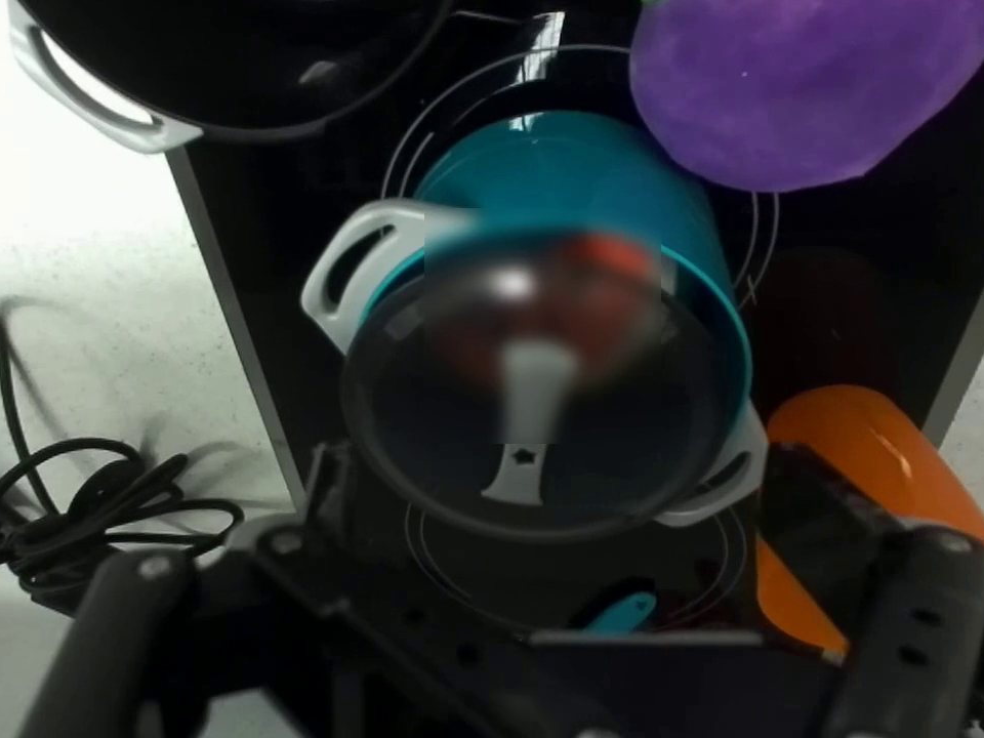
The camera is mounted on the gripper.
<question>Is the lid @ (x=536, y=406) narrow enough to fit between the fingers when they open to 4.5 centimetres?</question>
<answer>No.</answer>
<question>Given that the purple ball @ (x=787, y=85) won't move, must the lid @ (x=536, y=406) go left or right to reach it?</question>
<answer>right</answer>
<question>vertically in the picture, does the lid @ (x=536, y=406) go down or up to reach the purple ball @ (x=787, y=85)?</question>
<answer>up</answer>
